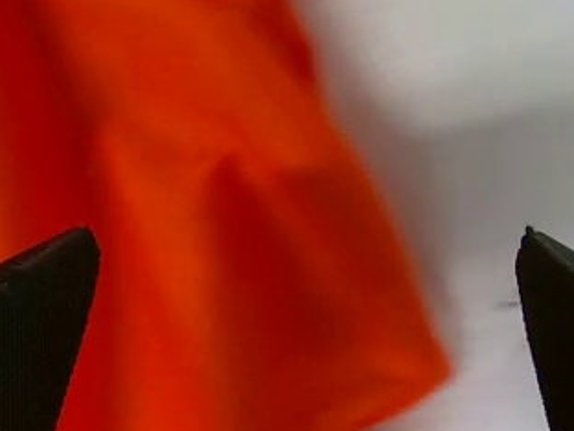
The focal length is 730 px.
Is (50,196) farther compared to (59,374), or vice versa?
(50,196)

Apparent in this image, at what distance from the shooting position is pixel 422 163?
0.195 meters

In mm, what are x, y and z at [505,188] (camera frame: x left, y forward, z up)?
(-58, 188, 7)

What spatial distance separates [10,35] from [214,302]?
0.281 feet

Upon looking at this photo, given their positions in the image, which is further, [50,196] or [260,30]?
[50,196]

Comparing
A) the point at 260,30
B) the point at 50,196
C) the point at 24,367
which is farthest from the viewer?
the point at 50,196

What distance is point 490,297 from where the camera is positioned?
19.2 cm

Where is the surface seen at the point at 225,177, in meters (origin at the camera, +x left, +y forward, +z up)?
(0.016, 0.192, 0.010)

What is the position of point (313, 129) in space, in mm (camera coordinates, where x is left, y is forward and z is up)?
(-7, 183, 22)

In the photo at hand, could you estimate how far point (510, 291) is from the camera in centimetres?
19.0

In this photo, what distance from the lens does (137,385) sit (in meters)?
0.223

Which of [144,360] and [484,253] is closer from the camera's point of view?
[484,253]

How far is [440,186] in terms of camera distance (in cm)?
19.4

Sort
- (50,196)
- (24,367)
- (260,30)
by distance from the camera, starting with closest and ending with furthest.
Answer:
(24,367), (260,30), (50,196)

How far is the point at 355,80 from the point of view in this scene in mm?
199

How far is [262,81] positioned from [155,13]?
0.031 m

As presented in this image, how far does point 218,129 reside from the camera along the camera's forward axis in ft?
0.634

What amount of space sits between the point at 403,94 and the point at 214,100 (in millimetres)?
51

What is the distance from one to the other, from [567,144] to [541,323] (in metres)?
0.066

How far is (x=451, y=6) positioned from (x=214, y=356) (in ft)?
0.363

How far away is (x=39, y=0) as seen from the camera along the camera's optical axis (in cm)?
18.5

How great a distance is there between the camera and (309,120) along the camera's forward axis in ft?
0.599

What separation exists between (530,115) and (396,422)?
93mm
